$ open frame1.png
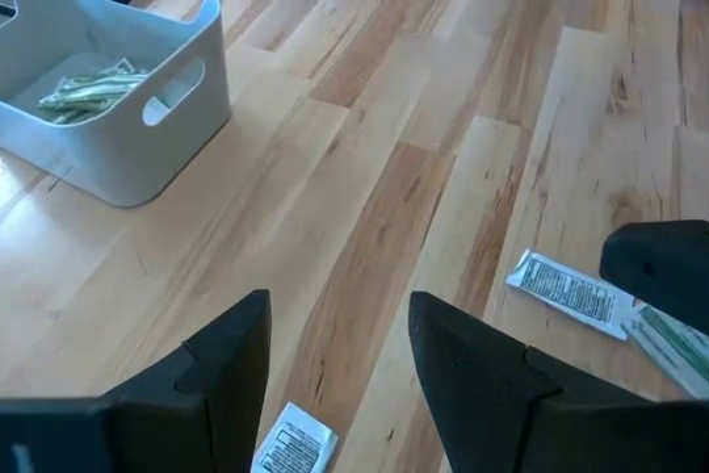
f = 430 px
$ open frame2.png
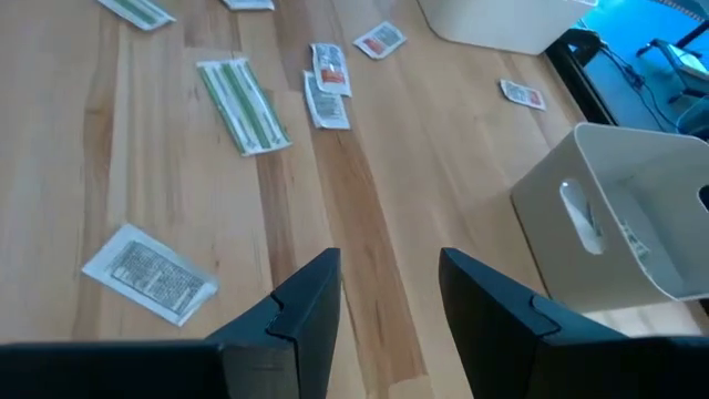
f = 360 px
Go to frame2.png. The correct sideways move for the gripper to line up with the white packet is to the left.
